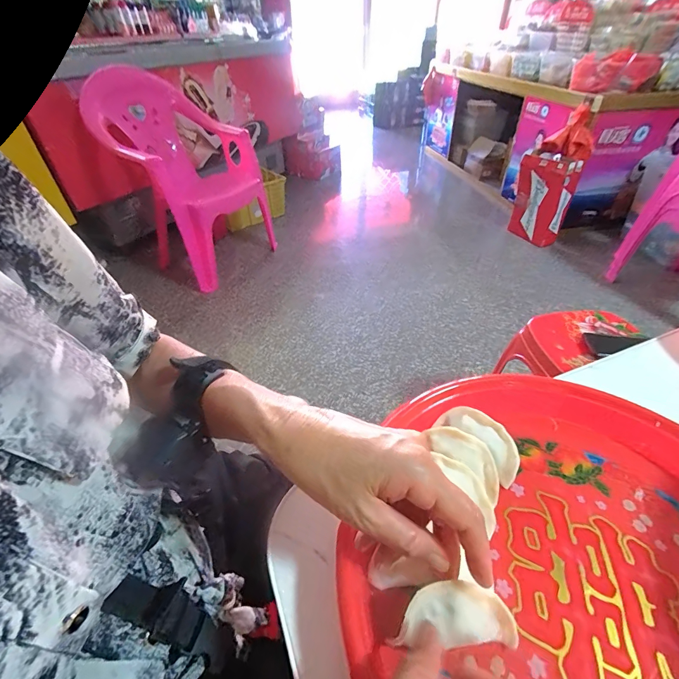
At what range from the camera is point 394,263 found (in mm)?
1814

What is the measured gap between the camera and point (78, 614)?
0.568 feet

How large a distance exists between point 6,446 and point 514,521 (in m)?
0.32

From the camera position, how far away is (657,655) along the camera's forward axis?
211 millimetres

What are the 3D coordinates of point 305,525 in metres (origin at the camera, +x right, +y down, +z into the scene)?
(-0.026, 0.143, 0.273)

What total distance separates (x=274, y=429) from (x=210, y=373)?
0.10 metres

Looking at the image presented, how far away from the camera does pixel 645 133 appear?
5.126ft

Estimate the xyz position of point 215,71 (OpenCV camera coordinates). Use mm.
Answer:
(-604, -1305, 1736)

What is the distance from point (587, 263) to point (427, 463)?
6.470 feet

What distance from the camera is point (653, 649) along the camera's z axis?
21.3 cm

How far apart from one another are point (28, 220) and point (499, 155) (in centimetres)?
280.2

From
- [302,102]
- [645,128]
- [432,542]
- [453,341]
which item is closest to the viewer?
[432,542]

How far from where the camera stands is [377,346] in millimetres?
1382

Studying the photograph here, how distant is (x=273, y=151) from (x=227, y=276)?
1.00m

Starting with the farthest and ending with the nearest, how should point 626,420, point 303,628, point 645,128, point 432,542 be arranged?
point 645,128 → point 626,420 → point 303,628 → point 432,542

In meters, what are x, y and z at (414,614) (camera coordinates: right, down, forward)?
(0.044, 0.163, 0.211)

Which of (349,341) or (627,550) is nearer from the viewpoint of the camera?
(627,550)

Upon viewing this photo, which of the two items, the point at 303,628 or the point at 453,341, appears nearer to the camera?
the point at 303,628

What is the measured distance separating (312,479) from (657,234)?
2.07 meters

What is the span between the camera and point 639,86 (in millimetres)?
1430

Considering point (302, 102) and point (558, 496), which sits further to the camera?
point (302, 102)

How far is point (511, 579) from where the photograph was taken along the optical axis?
9.52 inches

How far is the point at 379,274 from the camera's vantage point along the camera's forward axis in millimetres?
1754
